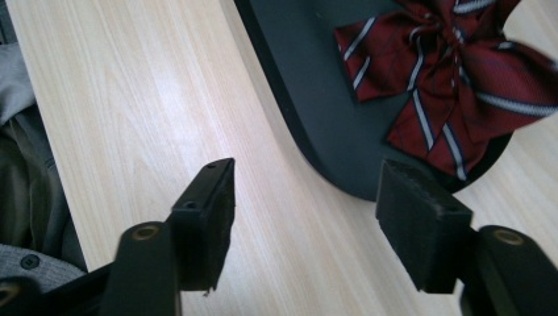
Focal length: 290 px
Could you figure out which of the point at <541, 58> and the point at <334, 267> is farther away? point at <334, 267>
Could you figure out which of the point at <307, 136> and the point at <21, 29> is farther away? point at <21, 29>
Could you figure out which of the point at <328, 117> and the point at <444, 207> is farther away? point at <328, 117>
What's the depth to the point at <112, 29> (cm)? 25.5
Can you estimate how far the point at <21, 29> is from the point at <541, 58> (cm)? 39.6
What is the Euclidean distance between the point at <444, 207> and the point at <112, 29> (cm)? 29.4
